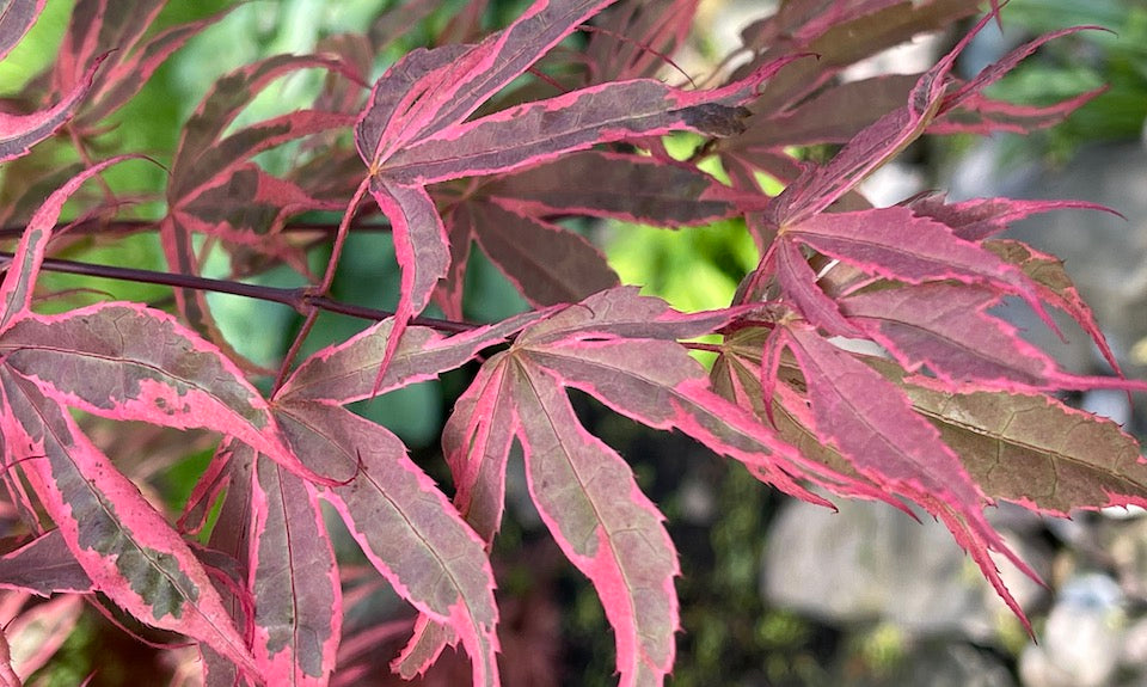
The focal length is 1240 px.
Euclidean the gray rock at (881,570)–the maple leaf at (234,179) = 53.1 centimeters.
more distant: the pink variegated leaf at (572,128) or the maple leaf at (234,179) = The maple leaf.
viewer distance to the gray rock at (881,570) = 65.7 centimeters.
